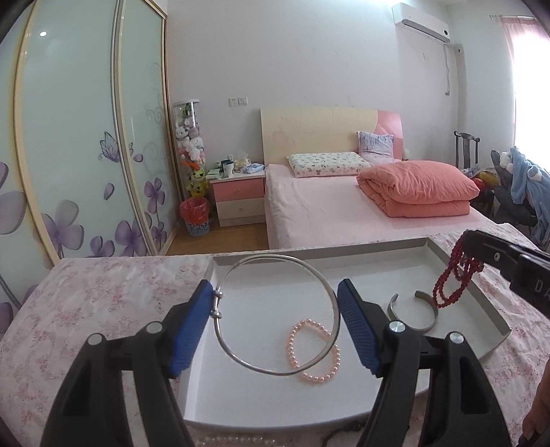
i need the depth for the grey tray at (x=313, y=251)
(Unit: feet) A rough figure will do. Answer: The grey tray at (x=313, y=251) sits about 1 ft away.
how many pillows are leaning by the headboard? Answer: There are two pillows by the headboard.
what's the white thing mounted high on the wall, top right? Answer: air conditioner
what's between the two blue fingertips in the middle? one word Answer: Hoop
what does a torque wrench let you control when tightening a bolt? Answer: how much torque is applied
